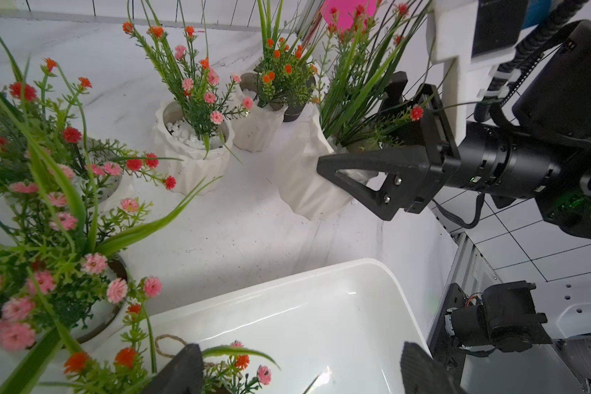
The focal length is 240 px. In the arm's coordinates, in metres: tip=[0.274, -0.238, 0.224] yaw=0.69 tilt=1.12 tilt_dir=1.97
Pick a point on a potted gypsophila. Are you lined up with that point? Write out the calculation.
Potted gypsophila: pixel (198, 168)
Going straight down, the gripper lands at: (241, 363)
Gap right in the picture ≈ -0.048 m
Gap up in the picture ≈ 0.186 m
Picture right, in the arm's axes = (cos(yaw), sin(yaw)) = (cos(0.69), sin(0.69)) = (0.771, 0.637)
Picture up, in the arm's axes = (-sin(yaw), cos(yaw)) = (-0.637, 0.771)
Move = gap right * picture right + gap up * picture up = -0.048 * (0.771, 0.637) + 0.186 * (-0.637, 0.771) = (-0.155, 0.113) m
New position = tip + move = (0.274, -0.238) + (-0.155, 0.113) = (0.119, -0.125) m
Distance to move = sqrt((-0.155)^2 + 0.113^2) = 0.192 m
Lined up (within 0.02 m)? 0.192 >= 0.02, so no
